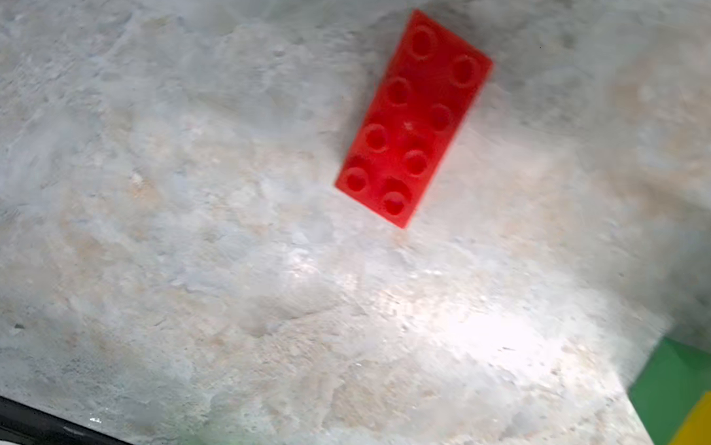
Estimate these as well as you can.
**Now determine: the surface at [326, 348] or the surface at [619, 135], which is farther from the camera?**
The surface at [326, 348]

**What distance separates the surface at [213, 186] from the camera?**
0.205 metres

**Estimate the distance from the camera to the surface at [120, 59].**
0.201 metres

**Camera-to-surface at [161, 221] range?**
0.215 metres

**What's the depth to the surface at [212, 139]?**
0.200 metres

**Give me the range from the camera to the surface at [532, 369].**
0.189 metres

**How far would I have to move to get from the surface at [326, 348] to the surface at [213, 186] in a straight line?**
0.084 metres

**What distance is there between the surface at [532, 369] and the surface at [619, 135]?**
0.101 metres

